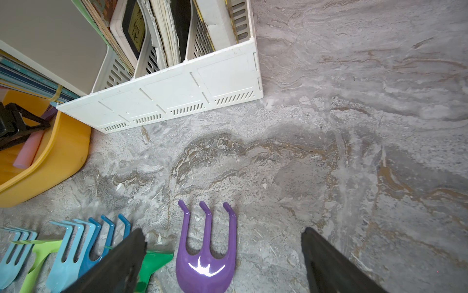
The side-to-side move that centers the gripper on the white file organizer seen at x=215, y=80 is 1.5 cm to the left.
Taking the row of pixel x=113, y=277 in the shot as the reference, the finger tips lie above it.
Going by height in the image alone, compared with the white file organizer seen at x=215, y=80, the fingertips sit lower.
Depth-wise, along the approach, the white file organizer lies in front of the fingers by 17.2 cm.
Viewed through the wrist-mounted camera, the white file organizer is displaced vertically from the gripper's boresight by 6.1 cm up.
